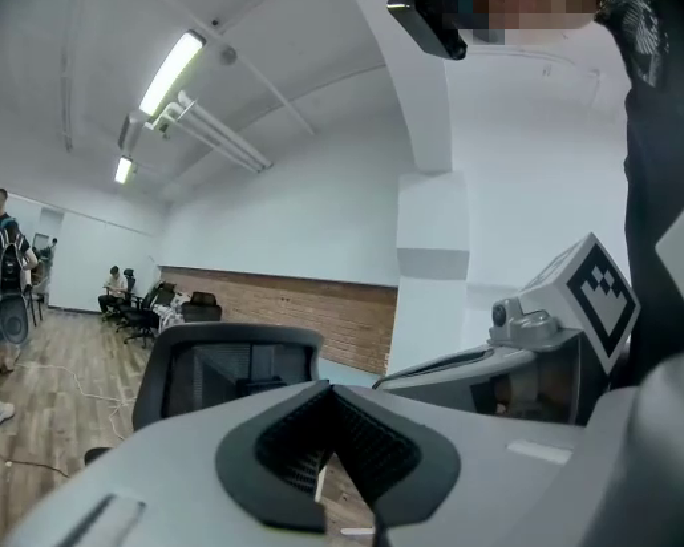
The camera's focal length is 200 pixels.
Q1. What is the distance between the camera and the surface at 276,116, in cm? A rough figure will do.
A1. 188

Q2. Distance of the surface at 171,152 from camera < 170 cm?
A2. No

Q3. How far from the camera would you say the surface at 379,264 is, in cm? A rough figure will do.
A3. 146

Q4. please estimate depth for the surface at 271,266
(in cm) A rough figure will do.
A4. 194

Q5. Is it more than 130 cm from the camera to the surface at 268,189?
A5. Yes

